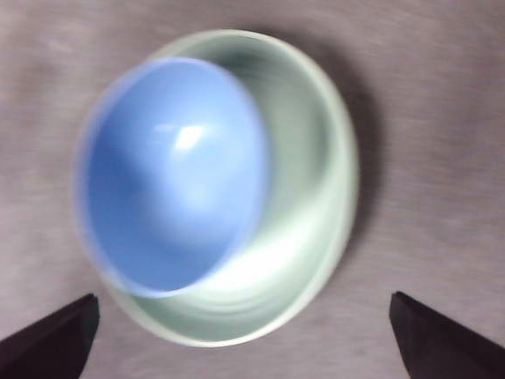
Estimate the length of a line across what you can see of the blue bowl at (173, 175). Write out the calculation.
True span ≈ 14.0 cm
Opposite edges: (157, 296), (187, 58)
Span in the image = √((187 - 157)² + (296 - 58)²) = 240 px
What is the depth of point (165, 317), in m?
0.280
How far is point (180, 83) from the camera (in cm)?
25.2
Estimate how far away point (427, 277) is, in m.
0.217
